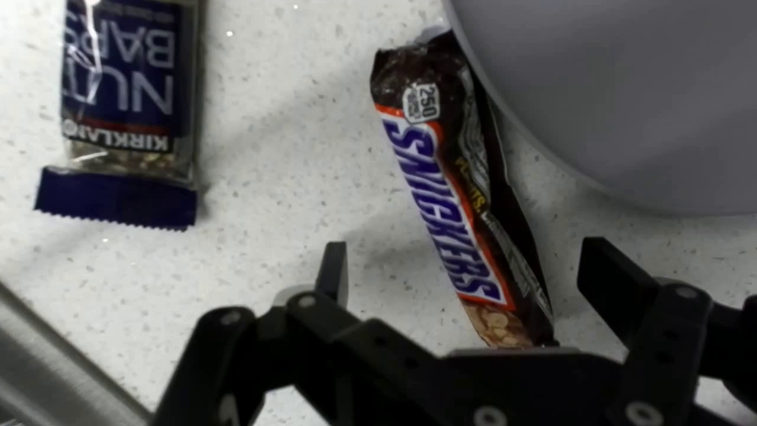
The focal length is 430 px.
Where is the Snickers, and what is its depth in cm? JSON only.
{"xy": [442, 204], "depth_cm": 14.4}
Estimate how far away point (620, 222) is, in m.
0.186
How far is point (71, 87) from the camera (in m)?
0.125
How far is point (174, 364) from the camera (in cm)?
18.8
